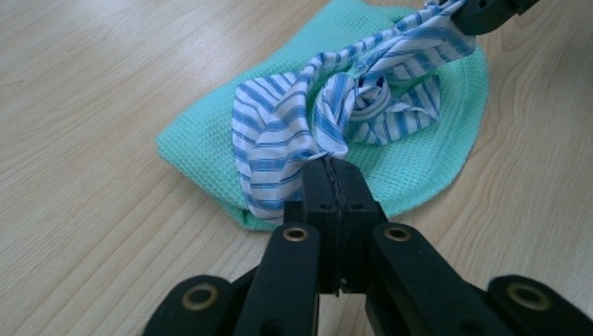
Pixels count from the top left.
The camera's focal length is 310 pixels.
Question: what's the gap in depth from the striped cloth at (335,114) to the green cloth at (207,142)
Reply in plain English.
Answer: Approximately 36 millimetres.

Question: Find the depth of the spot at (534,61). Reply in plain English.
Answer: The depth is 189 millimetres.

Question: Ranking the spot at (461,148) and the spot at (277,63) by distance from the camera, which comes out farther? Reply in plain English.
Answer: The spot at (277,63), by depth.

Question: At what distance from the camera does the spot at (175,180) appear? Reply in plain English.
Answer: The depth is 166 millimetres.

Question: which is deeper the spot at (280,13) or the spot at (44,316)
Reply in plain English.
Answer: the spot at (280,13)

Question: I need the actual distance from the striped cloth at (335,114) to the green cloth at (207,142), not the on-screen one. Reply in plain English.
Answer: About 68 millimetres, straight-line.

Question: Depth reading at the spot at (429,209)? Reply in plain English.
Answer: 147 millimetres, roughly.

